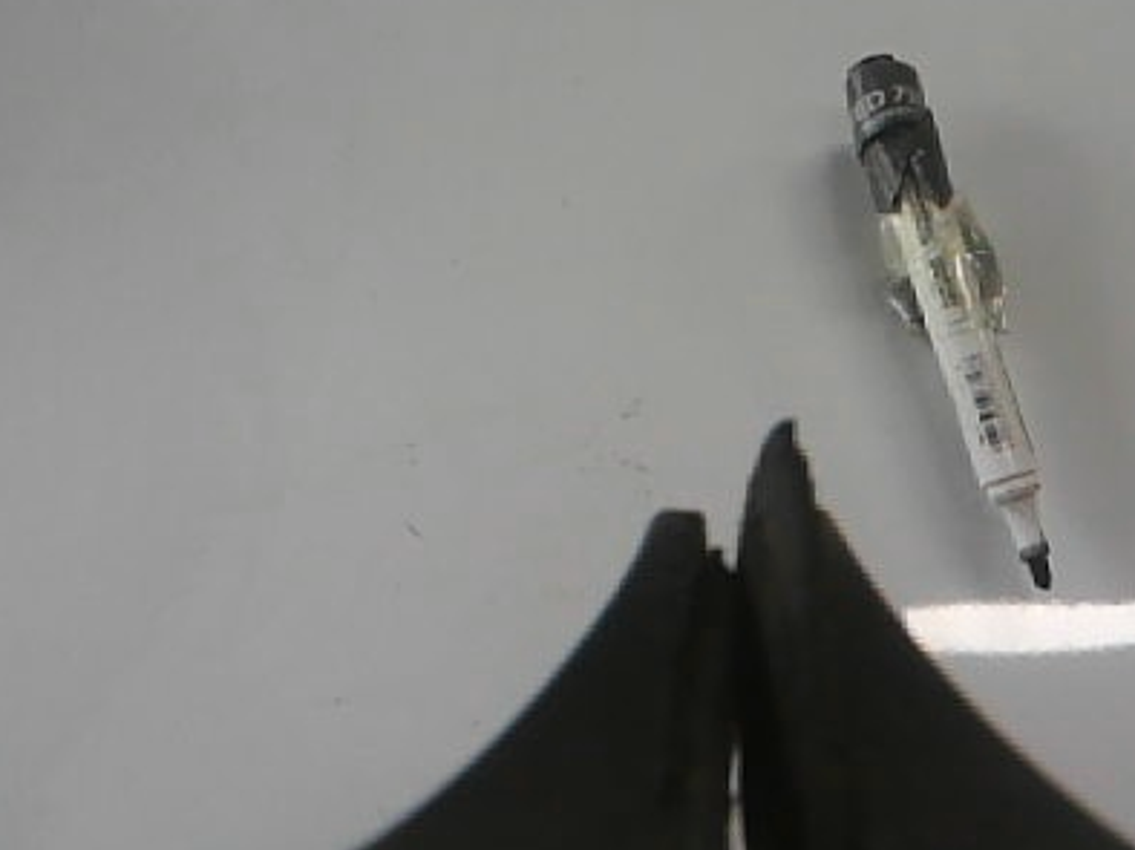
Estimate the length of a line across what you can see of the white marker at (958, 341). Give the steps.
Physical size: about 11.6 cm
Endpoints: (891, 58), (998, 509)
Apparent size = sqrt((998 - 891)^2 + (509 - 58)^2) = 464 px
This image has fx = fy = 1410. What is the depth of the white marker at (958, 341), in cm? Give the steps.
Distance from the camera = focal length * physical size / apparent size = 1410 * 11.6 / 464 = 35.2 cm
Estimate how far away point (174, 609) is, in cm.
35.7
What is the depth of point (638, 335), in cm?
37.2
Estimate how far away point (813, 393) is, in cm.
36.6
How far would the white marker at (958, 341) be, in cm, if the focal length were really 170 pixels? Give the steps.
Distance from the camera = focal length * physical size / apparent size = 170 * 11.6 / 464 = 4.2 cm
